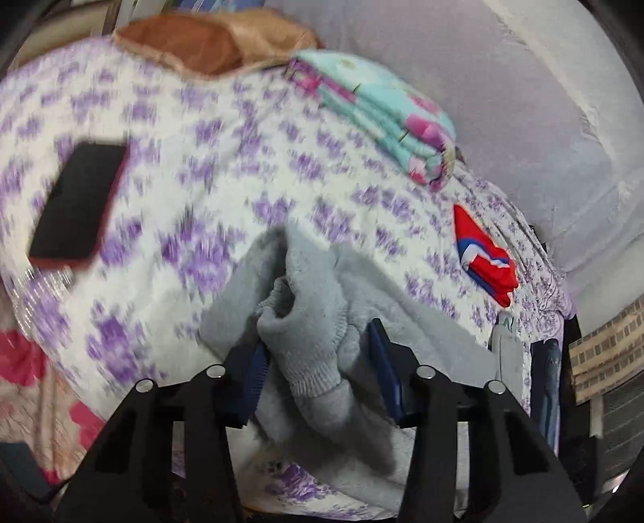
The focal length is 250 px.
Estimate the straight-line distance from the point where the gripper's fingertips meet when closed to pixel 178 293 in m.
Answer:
0.097

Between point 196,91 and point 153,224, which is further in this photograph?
point 196,91

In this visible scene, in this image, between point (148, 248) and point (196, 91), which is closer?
point (148, 248)

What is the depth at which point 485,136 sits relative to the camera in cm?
64.3

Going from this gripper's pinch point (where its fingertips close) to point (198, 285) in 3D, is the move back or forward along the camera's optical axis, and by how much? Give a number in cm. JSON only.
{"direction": "forward", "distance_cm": 2.6}

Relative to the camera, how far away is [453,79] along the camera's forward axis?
1.838ft

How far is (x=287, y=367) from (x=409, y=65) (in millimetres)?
915

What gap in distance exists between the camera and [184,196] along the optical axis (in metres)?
0.179

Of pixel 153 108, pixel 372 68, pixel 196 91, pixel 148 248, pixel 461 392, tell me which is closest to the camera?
pixel 461 392

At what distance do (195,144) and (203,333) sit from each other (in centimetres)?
19.0

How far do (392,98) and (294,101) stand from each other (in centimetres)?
21.5

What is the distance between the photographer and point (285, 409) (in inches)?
4.74

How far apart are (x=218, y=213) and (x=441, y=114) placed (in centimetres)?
74.9

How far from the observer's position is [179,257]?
0.514ft

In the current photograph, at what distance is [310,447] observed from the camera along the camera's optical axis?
11.4 cm

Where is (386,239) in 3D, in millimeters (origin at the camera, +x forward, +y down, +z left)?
(314, -33, -86)

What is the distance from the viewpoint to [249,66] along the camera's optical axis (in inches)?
14.09

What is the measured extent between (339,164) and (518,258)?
769 millimetres

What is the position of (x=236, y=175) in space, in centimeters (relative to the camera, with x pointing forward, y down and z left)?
(23.0, -9.0, 8.6)

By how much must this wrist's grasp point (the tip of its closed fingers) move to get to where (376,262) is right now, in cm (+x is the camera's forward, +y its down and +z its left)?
(14.8, -3.7, -6.4)

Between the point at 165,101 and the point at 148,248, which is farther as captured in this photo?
the point at 165,101

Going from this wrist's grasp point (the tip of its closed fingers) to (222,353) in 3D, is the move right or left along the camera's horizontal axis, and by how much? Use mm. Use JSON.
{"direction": "left", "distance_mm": 61}

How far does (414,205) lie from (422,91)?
1.876 ft

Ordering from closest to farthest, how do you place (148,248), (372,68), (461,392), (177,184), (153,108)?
(461,392), (148,248), (177,184), (153,108), (372,68)

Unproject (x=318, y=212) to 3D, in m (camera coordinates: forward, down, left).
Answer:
(0.270, -0.058, 0.002)

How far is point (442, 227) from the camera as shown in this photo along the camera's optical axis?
438 millimetres

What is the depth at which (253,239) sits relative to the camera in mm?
206
